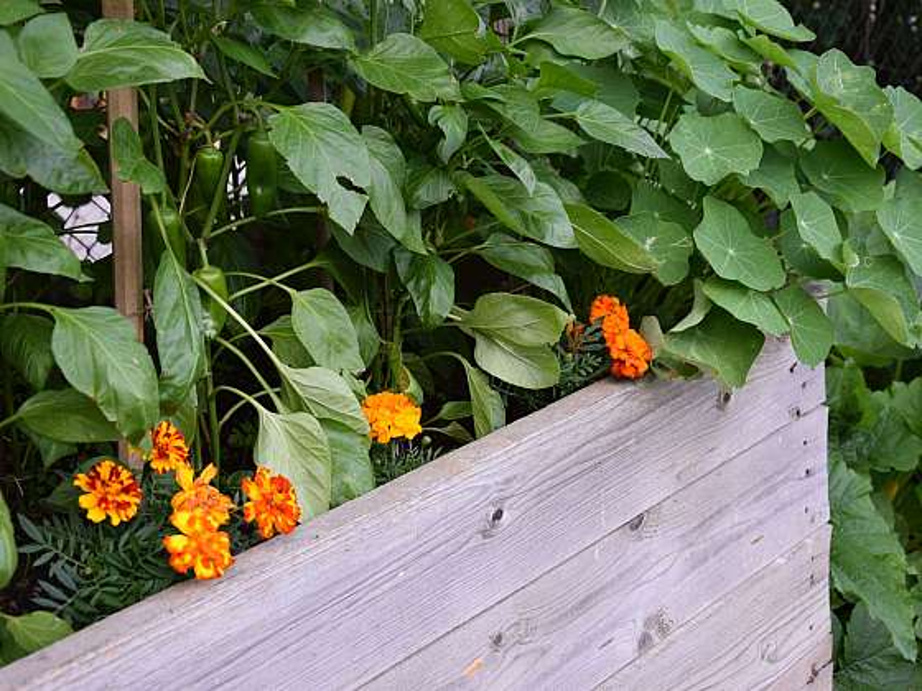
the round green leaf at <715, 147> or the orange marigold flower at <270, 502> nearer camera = the orange marigold flower
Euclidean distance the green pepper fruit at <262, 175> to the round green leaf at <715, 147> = 0.43 meters
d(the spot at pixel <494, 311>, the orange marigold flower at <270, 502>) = 0.35 meters
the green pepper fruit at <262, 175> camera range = 1.54 meters
